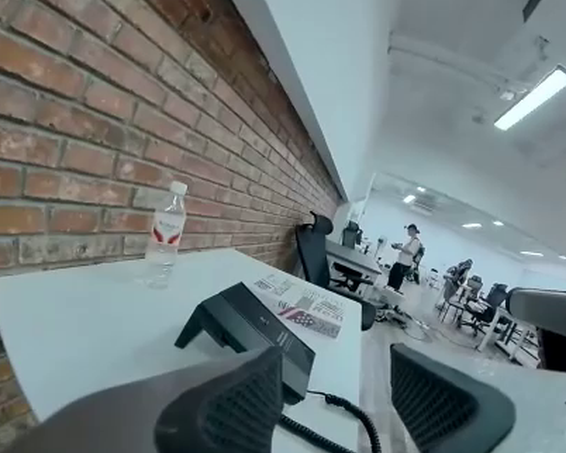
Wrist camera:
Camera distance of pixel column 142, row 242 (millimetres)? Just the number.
555
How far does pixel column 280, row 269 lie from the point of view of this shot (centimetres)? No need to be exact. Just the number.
177
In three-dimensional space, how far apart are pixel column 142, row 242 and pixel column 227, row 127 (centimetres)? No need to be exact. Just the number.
43
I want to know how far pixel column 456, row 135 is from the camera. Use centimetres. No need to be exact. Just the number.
257
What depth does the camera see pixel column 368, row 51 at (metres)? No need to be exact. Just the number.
1.14
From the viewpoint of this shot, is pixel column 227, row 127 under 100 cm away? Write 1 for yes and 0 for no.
1
